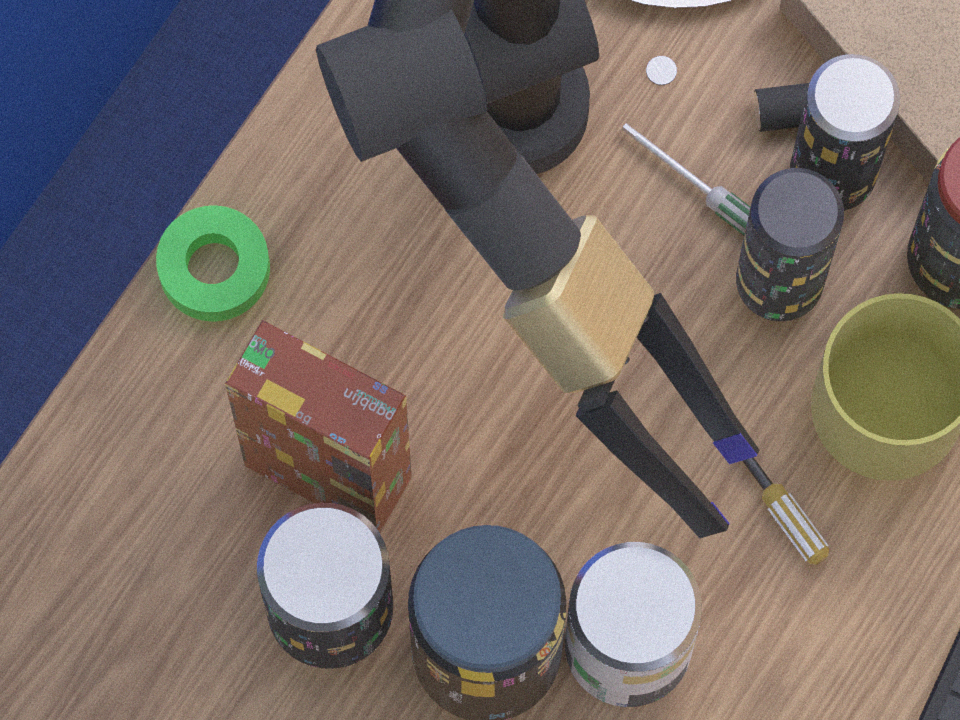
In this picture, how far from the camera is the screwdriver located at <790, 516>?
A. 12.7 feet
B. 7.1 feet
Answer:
B
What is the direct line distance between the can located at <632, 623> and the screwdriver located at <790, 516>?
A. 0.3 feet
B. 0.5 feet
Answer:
B
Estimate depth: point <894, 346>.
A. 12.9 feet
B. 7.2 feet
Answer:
B
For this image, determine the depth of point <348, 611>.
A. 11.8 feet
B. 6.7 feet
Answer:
B
